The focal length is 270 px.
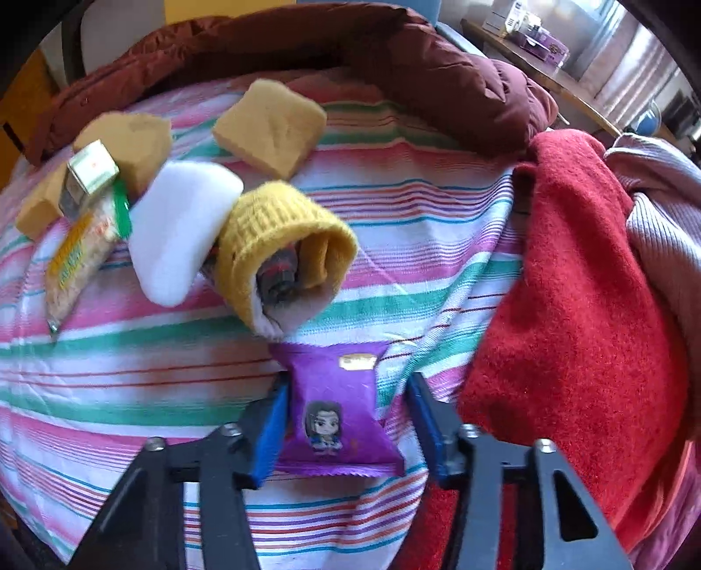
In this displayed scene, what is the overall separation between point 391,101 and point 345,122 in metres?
0.061

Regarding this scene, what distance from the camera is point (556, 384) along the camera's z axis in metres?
0.092

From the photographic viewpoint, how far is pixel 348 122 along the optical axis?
7.13 inches

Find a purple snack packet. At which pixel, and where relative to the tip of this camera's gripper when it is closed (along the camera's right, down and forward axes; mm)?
(338, 408), offset (-5, 2, -32)

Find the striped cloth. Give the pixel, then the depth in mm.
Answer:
(132,377), 114 mm

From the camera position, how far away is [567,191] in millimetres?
112

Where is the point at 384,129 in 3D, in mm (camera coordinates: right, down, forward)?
(28, -144, 182)

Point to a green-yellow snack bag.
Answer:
[77, 263]

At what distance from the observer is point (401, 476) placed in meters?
0.094

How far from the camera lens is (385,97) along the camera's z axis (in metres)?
0.194

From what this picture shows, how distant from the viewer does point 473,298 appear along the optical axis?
14.3cm

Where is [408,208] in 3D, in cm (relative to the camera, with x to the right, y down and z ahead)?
(3.8, -6.3, 16.1)

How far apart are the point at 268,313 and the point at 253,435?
0.050 m

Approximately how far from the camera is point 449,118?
163 millimetres

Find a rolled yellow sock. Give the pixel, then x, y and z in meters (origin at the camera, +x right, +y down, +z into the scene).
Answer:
(281, 246), at (-0.021, -0.019, 0.082)

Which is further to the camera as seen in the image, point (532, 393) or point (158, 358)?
point (158, 358)

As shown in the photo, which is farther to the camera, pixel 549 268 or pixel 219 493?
pixel 549 268

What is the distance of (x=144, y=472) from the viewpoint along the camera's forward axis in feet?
0.159

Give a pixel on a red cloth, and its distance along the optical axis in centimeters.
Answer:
(570, 285), 10.3 centimeters

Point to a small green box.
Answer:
(90, 173)

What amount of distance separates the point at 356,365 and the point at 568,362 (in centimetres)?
10.0

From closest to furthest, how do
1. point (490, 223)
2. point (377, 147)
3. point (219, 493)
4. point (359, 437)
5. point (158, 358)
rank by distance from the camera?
point (219, 493) < point (359, 437) < point (158, 358) < point (490, 223) < point (377, 147)

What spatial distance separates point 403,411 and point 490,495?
0.237 feet
